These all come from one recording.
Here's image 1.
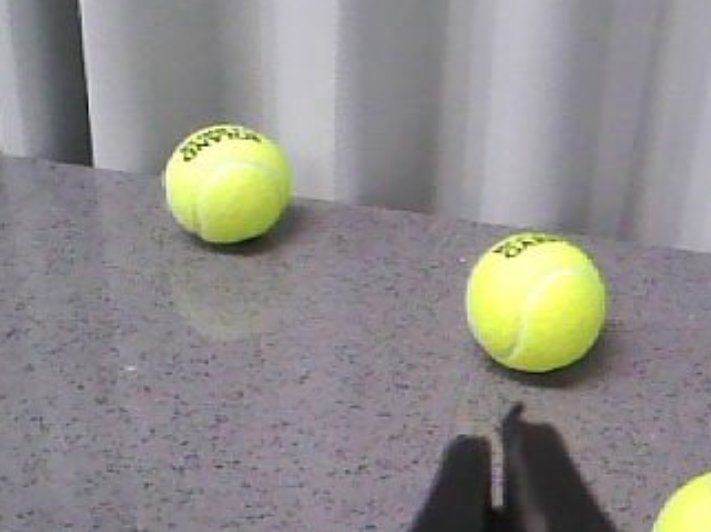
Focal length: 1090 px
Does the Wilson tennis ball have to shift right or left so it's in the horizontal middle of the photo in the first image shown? right
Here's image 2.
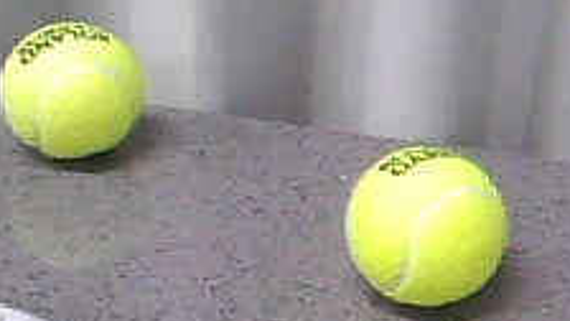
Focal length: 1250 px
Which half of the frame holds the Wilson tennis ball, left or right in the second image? left
